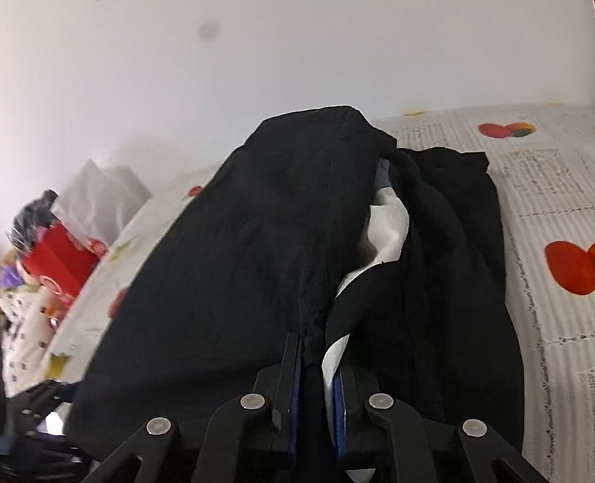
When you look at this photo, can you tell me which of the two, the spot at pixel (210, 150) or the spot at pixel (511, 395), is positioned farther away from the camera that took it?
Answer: The spot at pixel (210, 150) is deeper.
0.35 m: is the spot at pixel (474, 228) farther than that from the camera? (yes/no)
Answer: no
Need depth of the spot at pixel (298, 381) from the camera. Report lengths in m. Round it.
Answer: 0.09 m.
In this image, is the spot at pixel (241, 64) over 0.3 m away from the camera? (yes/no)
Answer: yes
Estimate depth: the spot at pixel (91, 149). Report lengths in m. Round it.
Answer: Around 0.66 m.
